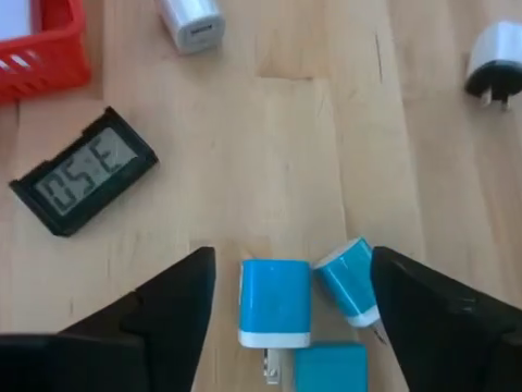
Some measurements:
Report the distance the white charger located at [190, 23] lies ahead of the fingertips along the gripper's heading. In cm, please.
10.6
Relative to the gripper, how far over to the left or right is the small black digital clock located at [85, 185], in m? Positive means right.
-0.100
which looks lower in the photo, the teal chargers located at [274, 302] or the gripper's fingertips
the teal chargers located at [274, 302]
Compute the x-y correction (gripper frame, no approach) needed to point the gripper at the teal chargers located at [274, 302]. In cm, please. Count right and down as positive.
[-0.6, 4.1]
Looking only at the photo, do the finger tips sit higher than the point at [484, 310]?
yes
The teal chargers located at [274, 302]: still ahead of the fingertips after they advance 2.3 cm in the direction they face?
yes
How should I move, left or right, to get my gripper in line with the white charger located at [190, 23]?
left
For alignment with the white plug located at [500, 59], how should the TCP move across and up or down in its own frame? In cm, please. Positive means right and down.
[12.7, -6.3]
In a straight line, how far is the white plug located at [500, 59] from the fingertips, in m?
0.188
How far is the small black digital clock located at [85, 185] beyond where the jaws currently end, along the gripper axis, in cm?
7.0
